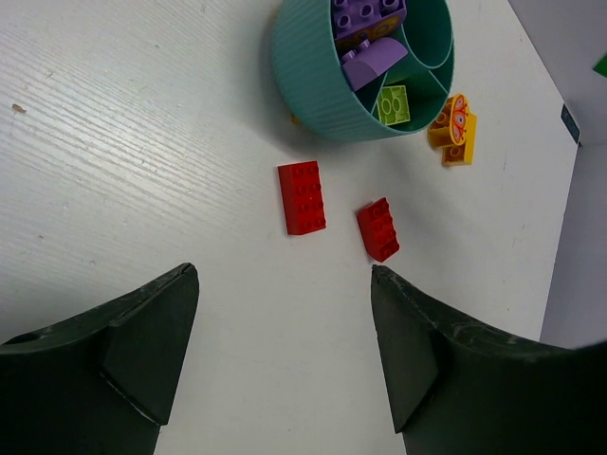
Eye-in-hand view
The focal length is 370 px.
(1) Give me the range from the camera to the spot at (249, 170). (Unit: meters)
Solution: 0.320
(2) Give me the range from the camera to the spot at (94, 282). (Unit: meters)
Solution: 0.253
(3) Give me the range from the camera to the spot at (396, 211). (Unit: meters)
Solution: 0.437
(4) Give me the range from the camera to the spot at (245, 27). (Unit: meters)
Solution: 0.311
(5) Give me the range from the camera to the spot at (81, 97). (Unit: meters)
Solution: 0.243
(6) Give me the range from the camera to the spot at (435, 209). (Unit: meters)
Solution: 0.483
